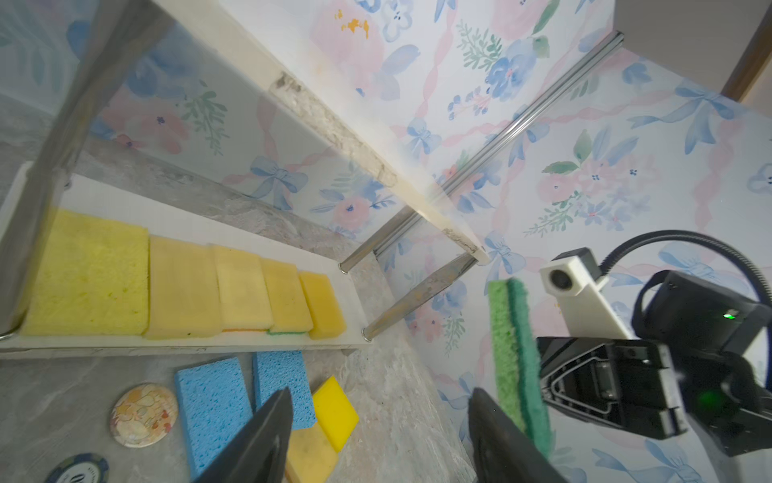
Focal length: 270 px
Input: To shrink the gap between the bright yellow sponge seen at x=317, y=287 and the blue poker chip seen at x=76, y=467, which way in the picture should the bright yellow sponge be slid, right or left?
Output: left
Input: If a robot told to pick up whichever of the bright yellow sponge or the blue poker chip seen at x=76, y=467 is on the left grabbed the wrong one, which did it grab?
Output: the bright yellow sponge
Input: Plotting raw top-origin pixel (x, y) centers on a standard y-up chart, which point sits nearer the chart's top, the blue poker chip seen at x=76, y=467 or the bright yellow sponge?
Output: the blue poker chip
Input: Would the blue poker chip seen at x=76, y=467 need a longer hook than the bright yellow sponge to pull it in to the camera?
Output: no
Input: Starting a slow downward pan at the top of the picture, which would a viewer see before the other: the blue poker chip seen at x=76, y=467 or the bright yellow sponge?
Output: the bright yellow sponge
